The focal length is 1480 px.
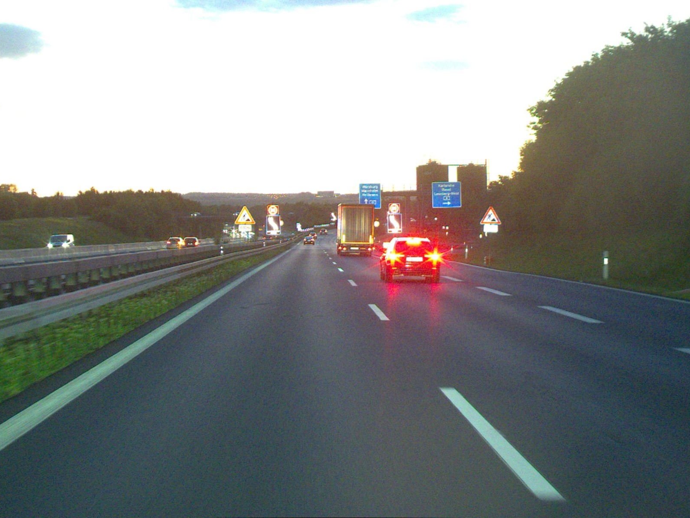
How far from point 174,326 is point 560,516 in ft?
53.5

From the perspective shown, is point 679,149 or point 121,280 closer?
point 121,280

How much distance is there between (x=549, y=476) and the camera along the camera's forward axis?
9364 mm

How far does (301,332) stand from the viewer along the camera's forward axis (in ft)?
75.4

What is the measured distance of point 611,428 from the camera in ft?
38.7

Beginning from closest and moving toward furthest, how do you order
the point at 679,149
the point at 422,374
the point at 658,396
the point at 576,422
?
1. the point at 576,422
2. the point at 658,396
3. the point at 422,374
4. the point at 679,149

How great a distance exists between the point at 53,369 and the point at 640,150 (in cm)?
5455

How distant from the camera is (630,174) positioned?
69.8m

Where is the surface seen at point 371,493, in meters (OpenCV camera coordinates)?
(0.16, 1.37, 8.70)

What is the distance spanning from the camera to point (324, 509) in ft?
26.9

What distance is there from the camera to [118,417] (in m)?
12.3

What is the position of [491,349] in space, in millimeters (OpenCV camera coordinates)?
(1935, 1189, 19552)

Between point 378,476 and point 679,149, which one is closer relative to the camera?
point 378,476

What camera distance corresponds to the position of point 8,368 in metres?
15.2

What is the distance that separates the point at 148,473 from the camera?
31.0 feet

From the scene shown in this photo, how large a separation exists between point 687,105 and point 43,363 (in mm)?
52694

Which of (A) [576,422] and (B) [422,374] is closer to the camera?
(A) [576,422]

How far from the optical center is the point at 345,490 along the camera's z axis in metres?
8.90

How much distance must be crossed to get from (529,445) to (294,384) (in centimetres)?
459

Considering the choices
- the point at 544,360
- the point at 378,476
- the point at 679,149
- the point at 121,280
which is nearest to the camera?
the point at 378,476

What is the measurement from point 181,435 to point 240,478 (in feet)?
7.01

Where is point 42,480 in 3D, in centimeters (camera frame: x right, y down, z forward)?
(-189, 137, 919)

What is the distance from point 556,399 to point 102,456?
17.1 ft
